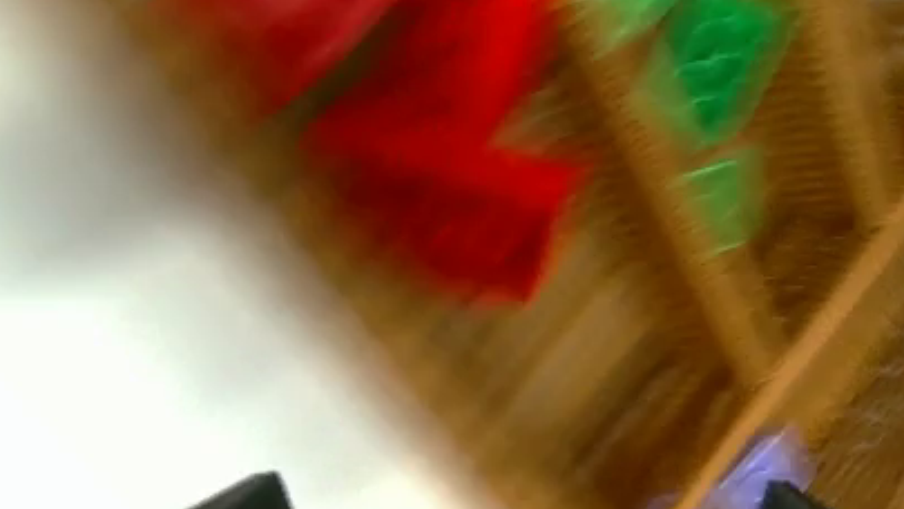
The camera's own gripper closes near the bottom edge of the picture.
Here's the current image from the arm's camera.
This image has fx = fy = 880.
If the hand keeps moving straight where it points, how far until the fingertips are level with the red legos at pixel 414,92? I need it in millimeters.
~120 millimeters

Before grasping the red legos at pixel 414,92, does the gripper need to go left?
Yes

